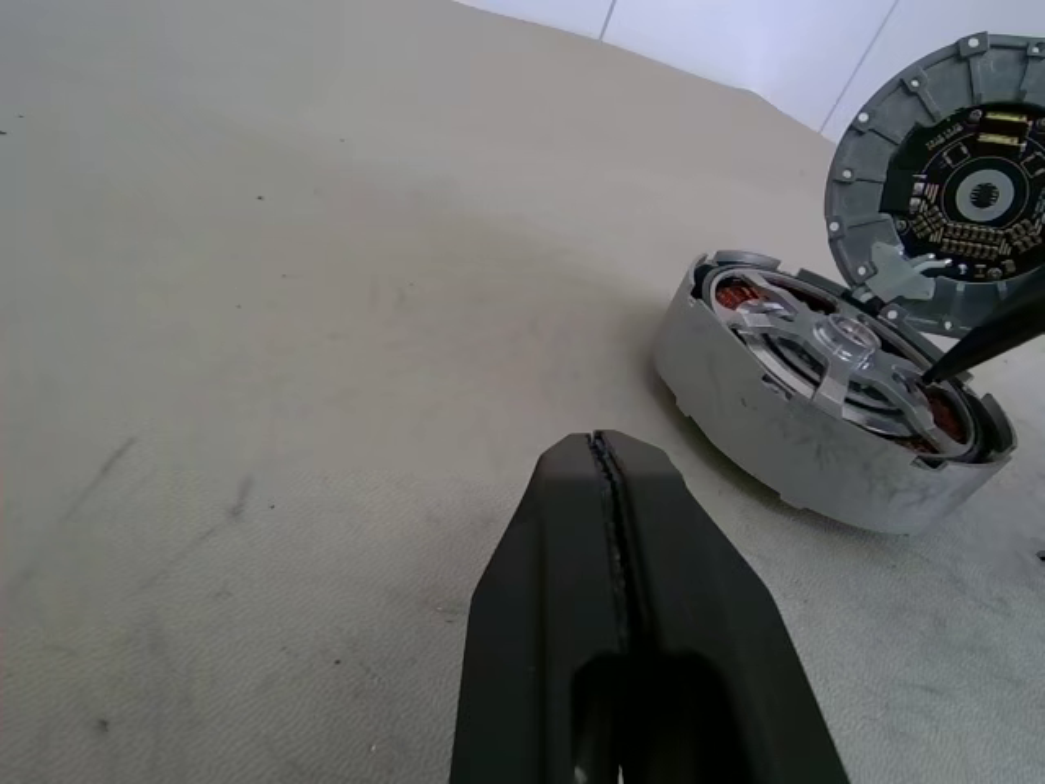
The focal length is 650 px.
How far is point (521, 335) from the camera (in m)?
0.196
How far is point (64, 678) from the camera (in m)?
0.093
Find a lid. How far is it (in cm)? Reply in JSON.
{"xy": [934, 200], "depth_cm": 18.7}
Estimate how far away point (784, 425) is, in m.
0.165
